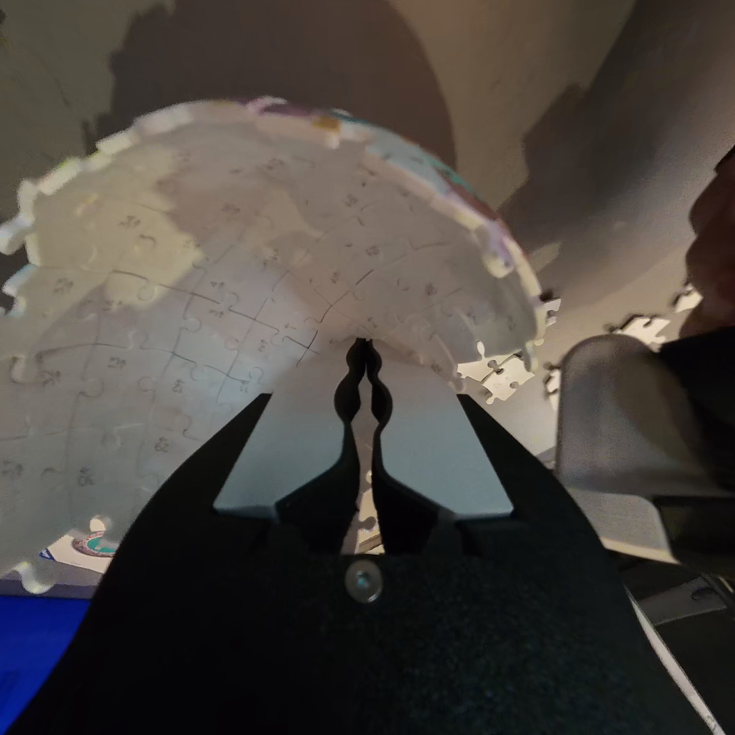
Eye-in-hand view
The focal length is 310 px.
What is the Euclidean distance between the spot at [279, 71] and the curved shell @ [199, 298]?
About 7.7 centimetres
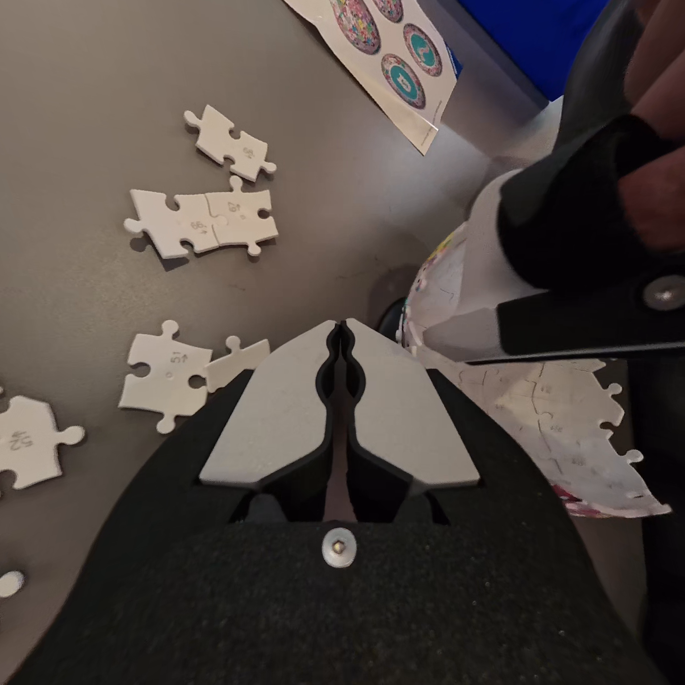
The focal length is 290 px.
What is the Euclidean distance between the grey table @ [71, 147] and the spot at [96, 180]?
About 1.3 centimetres
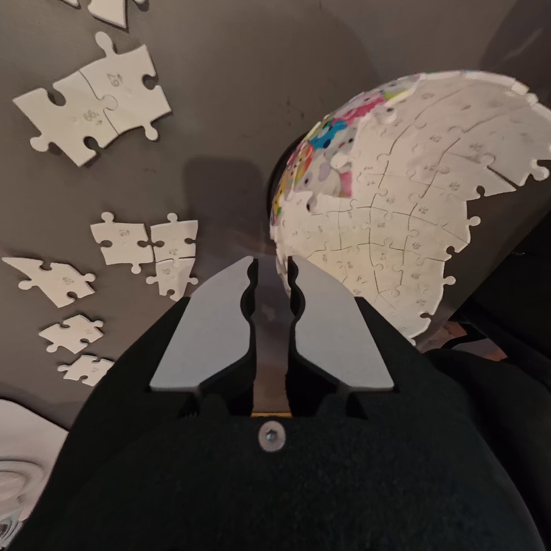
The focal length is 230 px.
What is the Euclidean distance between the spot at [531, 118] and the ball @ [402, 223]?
About 7.5 centimetres
